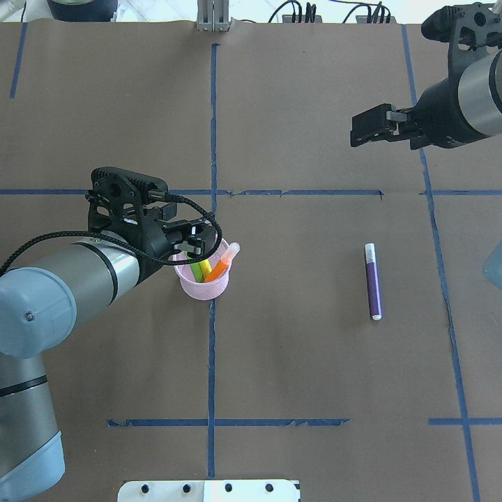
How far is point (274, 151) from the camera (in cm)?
93.2
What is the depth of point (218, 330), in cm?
80.5
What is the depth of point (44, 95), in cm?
97.0
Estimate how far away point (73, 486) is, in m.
0.724
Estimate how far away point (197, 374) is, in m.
0.784
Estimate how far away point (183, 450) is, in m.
0.739
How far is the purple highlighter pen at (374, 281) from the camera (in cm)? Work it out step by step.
Edge pixels: (370, 242), (377, 320)
Actual span: about 13.6 cm
Apparent span = sqrt((377 - 370)^2 + (320 - 242)^2) = 78 px
Focal length: about 490 px
Distance = focal length * actual span / apparent span = 490 * 13.6 / 78 = 85.4 cm
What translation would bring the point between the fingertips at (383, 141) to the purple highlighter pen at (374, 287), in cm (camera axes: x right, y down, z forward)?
4.3, 20.9, 17.5
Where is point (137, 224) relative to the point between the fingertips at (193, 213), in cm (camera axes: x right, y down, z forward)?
-5.0, 2.5, -17.3
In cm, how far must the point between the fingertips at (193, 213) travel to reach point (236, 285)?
18.7
